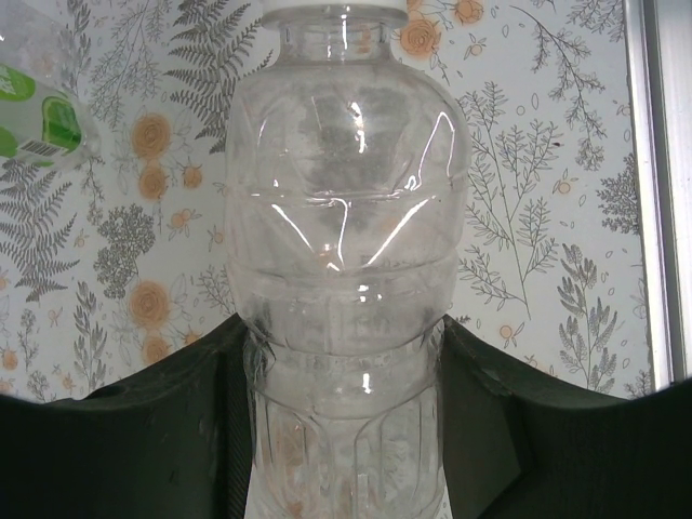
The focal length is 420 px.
Find the depth of point (x=342, y=412). Answer in centimetres. No need to be exact. Digits only. 9
I want to know how far point (x=531, y=341) is from the camera. Answer in centimetres. No need to be exact. Digits only. 29
Say how far point (x=531, y=341) is from point (x=92, y=162). Answer in centimetres. No need to be exact. Digits only. 40
how far away is point (x=342, y=412) from point (x=61, y=29)
Answer in centimetres. No need to be exact. Digits only. 47
Which is closer to where the photo was taken from, point (x=92, y=162) or point (x=135, y=483)? point (x=135, y=483)
Which is at a greater distance from the camera, point (x=332, y=364) or point (x=61, y=29)? point (x=61, y=29)
